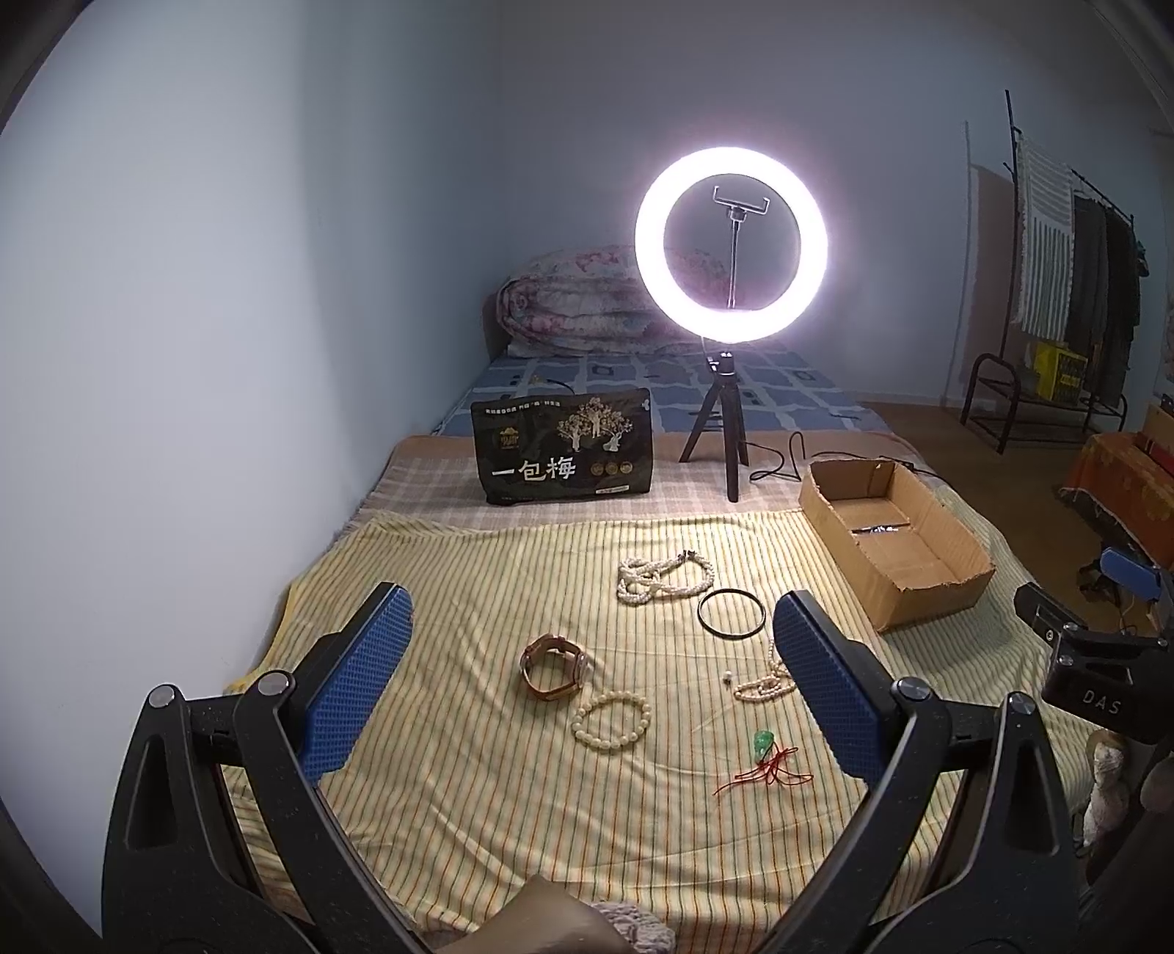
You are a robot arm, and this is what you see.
* **the black bag at (x=544, y=445) span:** 0.24 m
* **the black bag at (x=544, y=445) width across:** 0.14 m
* **which nearer the cardboard box at (x=923, y=568) or the striped cloth at (x=467, y=789):** The striped cloth
* **3D dist the striped cloth at (x=467, y=789) to the brown watch at (x=548, y=643):** 0.16 m
* **viewer distance to the brown watch at (x=548, y=643):** 0.39 m
